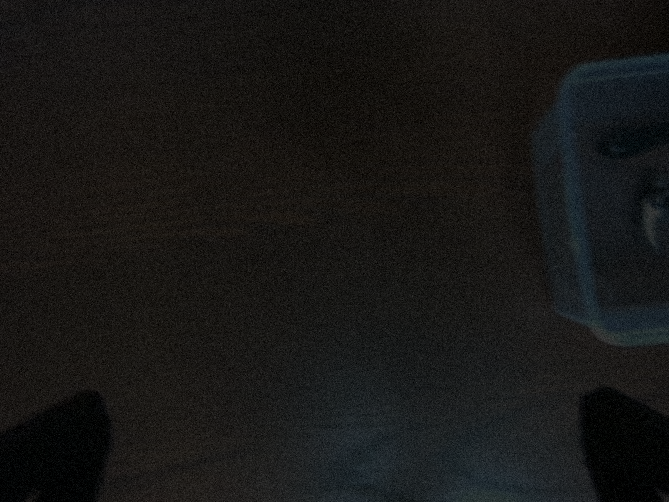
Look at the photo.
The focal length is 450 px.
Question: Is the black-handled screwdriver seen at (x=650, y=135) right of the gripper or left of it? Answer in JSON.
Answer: {"answer": "right"}

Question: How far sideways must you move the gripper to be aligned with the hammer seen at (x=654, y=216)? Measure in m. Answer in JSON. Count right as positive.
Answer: {"right_m": 0.244}

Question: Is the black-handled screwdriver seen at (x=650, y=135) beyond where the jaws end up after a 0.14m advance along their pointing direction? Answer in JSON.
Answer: {"answer": true}

